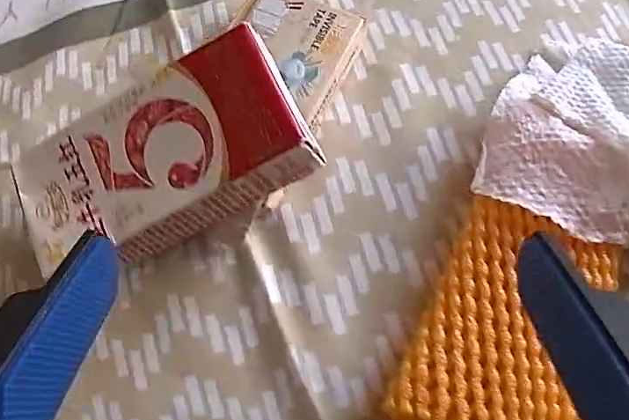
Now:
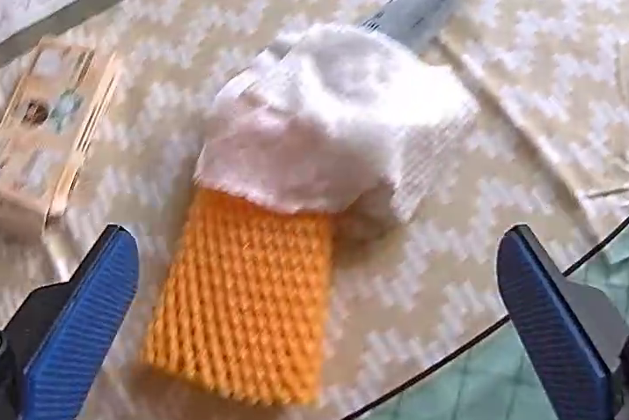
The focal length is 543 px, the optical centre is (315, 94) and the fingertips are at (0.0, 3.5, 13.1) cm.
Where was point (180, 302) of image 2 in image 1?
[453, 339]
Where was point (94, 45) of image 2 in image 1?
[327, 5]
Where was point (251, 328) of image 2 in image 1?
[535, 375]
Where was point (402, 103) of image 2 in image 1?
out of view
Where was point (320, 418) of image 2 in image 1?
out of view
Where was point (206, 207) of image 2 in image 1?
[490, 224]
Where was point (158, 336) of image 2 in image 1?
[420, 379]
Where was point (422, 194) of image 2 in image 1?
out of view
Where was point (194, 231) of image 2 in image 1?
[474, 251]
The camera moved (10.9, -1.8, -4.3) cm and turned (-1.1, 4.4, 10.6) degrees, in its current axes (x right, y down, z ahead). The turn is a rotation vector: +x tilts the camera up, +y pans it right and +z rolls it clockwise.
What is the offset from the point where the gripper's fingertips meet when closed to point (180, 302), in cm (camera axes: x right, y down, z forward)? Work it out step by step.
Match in image 1: (453, 339)
Lens distortion: too large to triangulate
Estimated depth ≈ 22.0 cm
Right of the camera ≈ -5.9 cm
Down from the camera ≈ 9.1 cm
From the fingertips = (right, down, depth) − fingertips = (-5.9, 9.1, 22.0) − (0.0, 3.5, 13.1) = (-5.9, 5.6, 8.9) cm
Between the fingers? no
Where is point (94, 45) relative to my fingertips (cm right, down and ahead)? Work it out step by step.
Match in image 1: (327, 5)
Lens distortion: too large to triangulate
Estimated depth ≈ 31.4 cm
Right of the camera ≈ -13.6 cm
Down from the camera ≈ -3.0 cm
From the fingertips = (right, down, depth) − fingertips = (-13.6, -3.0, 31.4) − (0.0, 3.5, 13.1) = (-13.6, -6.5, 18.3) cm
Between the fingers? no
